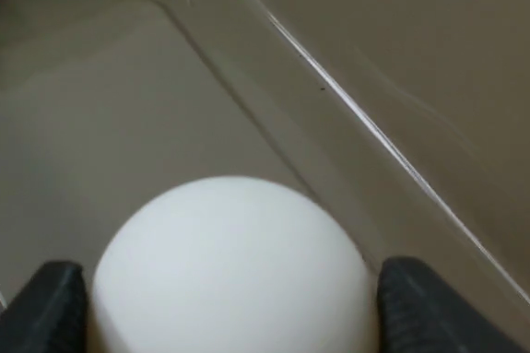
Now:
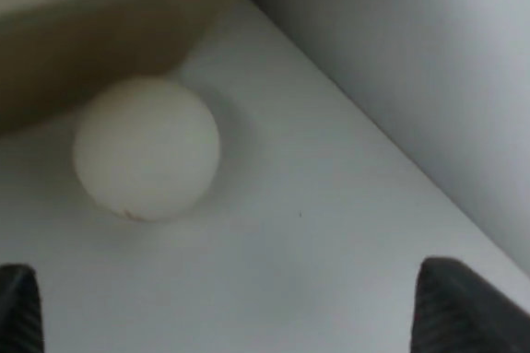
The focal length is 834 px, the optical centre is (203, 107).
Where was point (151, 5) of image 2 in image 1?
out of view
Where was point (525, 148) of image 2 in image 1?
out of view
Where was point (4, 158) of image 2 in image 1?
out of view
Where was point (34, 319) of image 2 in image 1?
on the gripper
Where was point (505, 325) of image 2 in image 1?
on the gripper
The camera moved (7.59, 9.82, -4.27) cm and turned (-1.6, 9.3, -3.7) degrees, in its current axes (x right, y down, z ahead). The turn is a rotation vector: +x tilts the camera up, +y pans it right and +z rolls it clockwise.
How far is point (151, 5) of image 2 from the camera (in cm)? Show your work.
Same point in image 1: out of view, so can't triangulate
Estimated depth ≈ 21.9 cm
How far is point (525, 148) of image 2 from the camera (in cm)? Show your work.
Same point in image 1: out of view, so can't triangulate
Estimated depth ≈ 25.5 cm
